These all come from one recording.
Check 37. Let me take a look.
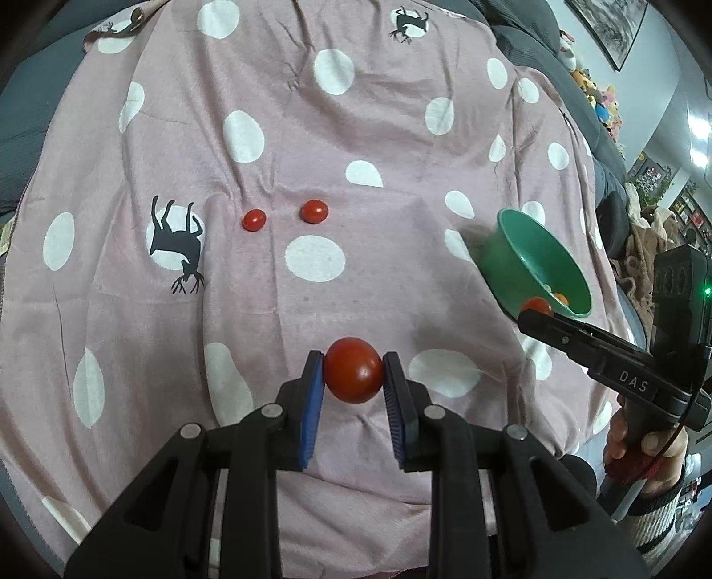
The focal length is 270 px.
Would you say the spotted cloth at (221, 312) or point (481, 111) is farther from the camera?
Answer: Point (481, 111).
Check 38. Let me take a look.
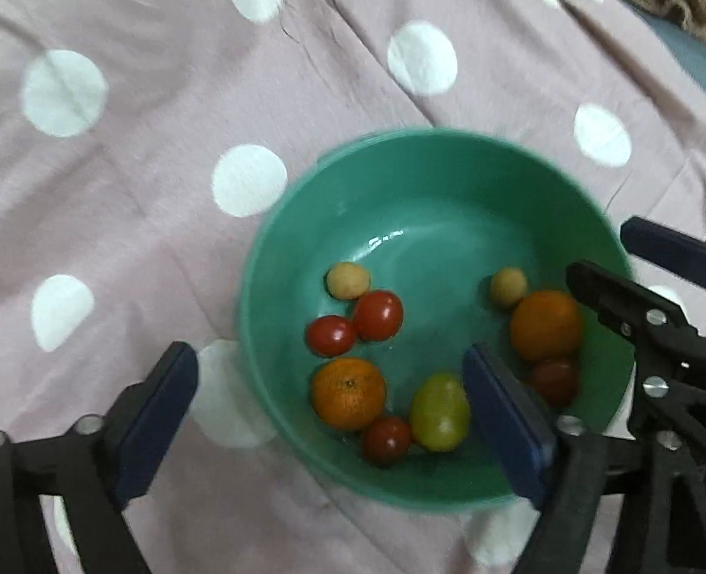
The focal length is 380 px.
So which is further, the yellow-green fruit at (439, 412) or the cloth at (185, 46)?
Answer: The cloth.
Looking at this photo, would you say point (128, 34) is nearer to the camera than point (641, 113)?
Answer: Yes.
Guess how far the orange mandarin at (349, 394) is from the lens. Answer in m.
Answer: 0.198 metres.
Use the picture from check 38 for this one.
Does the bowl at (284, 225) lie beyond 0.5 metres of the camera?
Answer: No.
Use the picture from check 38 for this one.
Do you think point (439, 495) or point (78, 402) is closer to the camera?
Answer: Point (439, 495).
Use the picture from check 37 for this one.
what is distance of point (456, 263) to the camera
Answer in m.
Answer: 0.319 metres.
